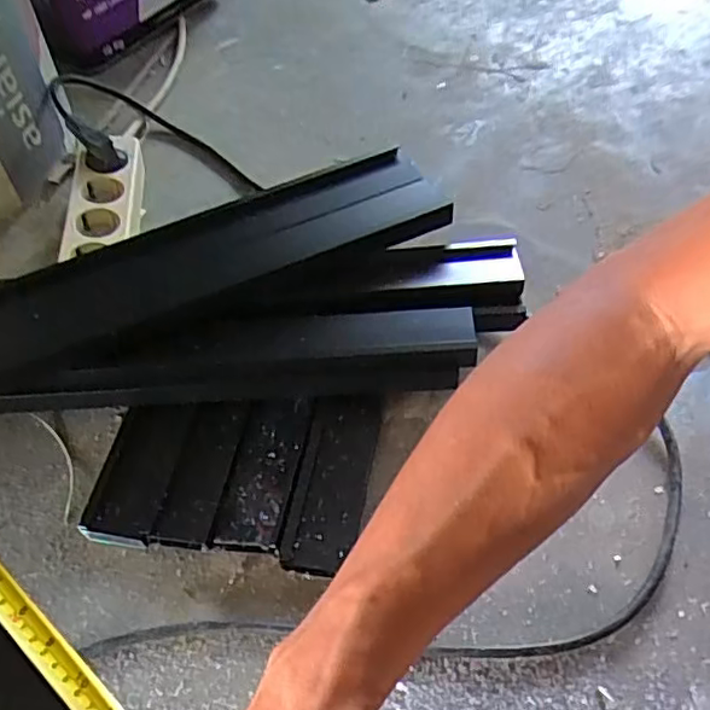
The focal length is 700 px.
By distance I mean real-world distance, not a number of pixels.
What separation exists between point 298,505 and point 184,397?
0.122 m

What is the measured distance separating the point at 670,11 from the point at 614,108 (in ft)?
0.582

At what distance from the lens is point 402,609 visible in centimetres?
27.2

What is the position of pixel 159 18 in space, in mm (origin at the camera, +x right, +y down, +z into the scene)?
(-235, -399, 882)

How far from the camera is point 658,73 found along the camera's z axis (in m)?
0.763

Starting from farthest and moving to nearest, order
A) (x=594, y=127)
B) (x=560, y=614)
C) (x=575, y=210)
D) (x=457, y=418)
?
1. (x=594, y=127)
2. (x=575, y=210)
3. (x=560, y=614)
4. (x=457, y=418)

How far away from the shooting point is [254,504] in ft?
1.528

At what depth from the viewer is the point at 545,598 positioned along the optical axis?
17.01 inches

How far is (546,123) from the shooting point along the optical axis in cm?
73.0

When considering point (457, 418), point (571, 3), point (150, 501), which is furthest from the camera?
point (571, 3)

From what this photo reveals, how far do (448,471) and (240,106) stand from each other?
23.78 inches

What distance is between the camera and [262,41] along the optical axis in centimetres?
87.1

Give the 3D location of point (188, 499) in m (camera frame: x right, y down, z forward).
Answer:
(-0.113, 0.099, 0.470)

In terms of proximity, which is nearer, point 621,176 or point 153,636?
point 153,636

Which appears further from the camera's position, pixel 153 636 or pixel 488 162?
pixel 488 162

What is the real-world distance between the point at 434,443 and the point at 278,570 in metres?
0.198

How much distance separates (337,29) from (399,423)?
56.8 cm

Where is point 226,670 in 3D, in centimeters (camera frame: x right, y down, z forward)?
(-7.9, 19.4, 41.4)

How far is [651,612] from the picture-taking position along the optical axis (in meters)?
0.418

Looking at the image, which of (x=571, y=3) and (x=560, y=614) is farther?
(x=571, y=3)

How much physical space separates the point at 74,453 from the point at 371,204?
0.302m

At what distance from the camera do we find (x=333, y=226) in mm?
567

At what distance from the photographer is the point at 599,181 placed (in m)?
0.668
